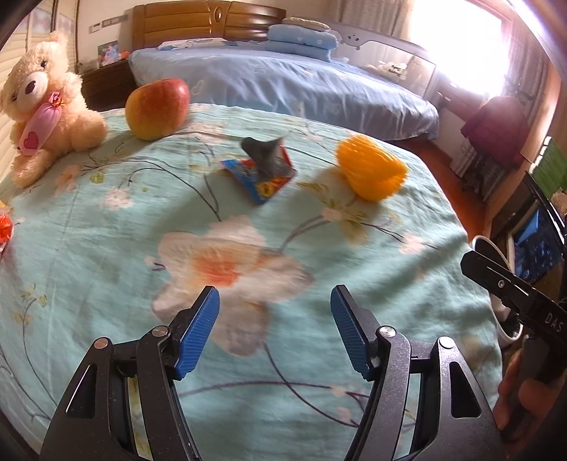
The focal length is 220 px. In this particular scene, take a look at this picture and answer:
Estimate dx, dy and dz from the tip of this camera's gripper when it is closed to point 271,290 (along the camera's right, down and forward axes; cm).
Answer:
(-0.1, 0.2, 0.9)

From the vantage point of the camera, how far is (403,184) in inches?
9.69

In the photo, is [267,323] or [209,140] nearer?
[267,323]

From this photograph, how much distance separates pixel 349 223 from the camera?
0.630ft

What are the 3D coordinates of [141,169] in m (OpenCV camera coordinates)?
(-0.141, -0.069, 0.199)

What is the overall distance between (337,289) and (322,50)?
5.902 ft

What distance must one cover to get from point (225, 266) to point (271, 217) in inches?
2.33

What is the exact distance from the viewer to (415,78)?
1166 millimetres

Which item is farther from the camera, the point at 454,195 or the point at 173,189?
the point at 454,195

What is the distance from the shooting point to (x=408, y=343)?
0.07 metres

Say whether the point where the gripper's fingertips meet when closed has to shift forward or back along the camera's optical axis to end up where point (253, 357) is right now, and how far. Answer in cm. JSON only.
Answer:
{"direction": "back", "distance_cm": 1.9}

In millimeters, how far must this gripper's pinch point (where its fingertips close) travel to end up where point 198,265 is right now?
54

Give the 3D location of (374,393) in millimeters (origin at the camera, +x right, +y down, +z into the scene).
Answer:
(31, 49, 48)

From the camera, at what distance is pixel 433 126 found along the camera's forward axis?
3.708 ft

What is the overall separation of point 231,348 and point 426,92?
6.589ft

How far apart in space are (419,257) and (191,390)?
208 millimetres

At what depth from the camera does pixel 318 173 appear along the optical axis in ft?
0.76

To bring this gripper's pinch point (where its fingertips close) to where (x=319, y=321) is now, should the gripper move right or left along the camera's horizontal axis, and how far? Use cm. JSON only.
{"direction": "right", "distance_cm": 3.0}

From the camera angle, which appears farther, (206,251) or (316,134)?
(316,134)

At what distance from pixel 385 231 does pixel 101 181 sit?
302mm

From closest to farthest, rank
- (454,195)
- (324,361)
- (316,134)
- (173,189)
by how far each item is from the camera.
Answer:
(324,361) < (173,189) < (316,134) < (454,195)

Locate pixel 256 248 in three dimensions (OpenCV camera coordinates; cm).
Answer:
(-1.2, 1.1, 16.0)

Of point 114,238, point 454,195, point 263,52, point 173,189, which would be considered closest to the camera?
point 114,238

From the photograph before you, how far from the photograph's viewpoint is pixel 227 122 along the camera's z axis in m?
0.28

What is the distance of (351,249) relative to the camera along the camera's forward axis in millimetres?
172

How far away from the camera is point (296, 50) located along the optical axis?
1.20 meters

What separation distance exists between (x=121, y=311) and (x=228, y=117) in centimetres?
28.8
